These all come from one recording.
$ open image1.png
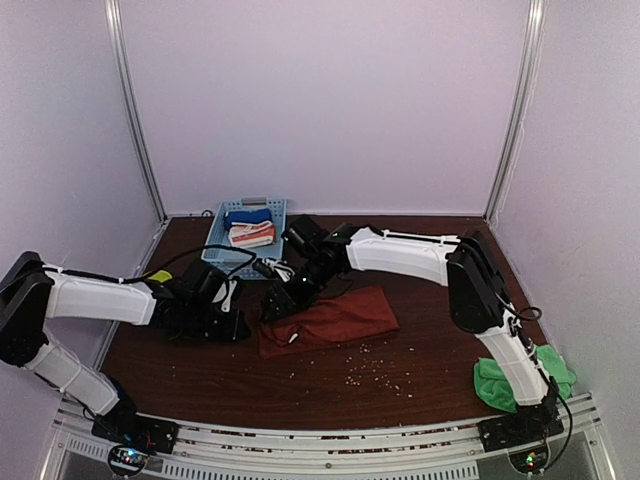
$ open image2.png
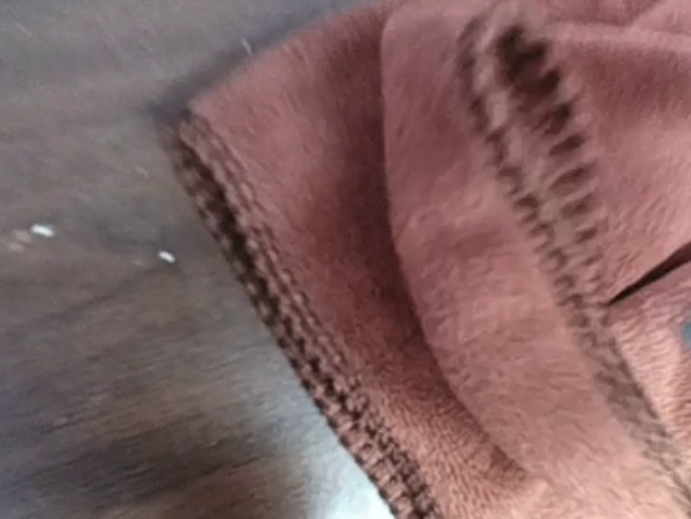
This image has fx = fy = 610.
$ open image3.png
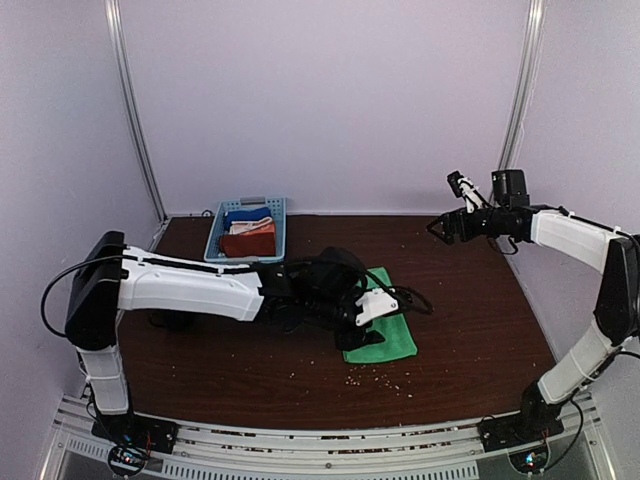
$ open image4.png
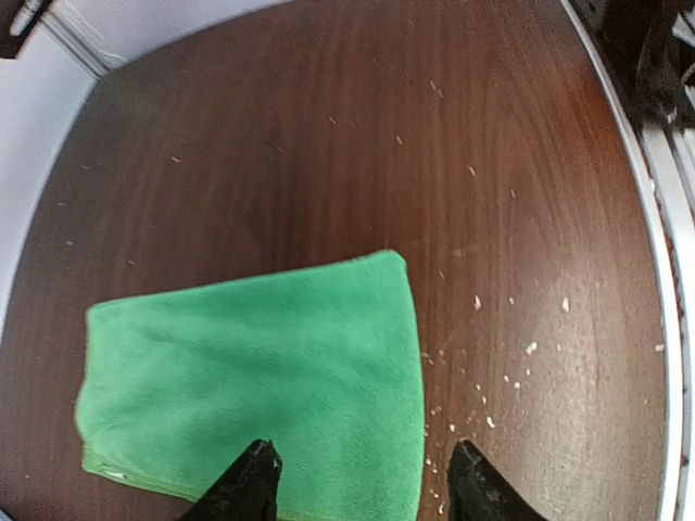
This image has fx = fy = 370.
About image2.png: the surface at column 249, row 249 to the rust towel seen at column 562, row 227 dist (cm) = 5.6
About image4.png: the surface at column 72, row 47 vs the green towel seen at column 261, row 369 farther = surface at column 72, row 47
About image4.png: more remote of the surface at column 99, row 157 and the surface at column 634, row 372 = surface at column 99, row 157
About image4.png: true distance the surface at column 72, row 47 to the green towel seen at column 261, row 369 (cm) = 67.2
